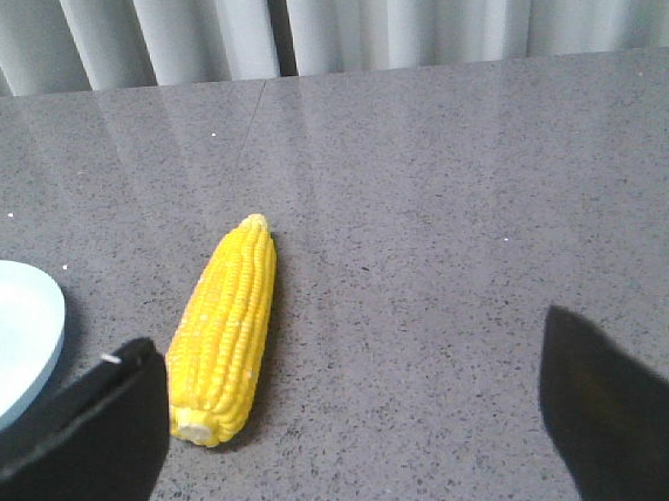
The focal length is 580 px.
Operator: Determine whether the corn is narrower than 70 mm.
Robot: Yes
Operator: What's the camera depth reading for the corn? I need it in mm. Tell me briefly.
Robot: 317 mm, roughly.
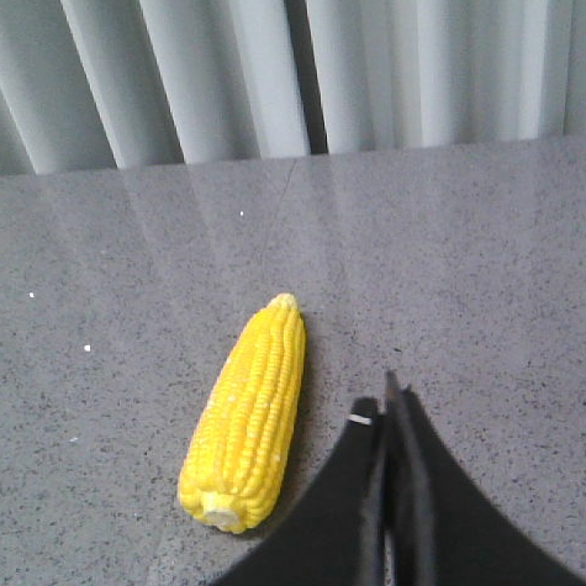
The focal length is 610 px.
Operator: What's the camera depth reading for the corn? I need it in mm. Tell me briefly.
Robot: 320 mm, roughly.
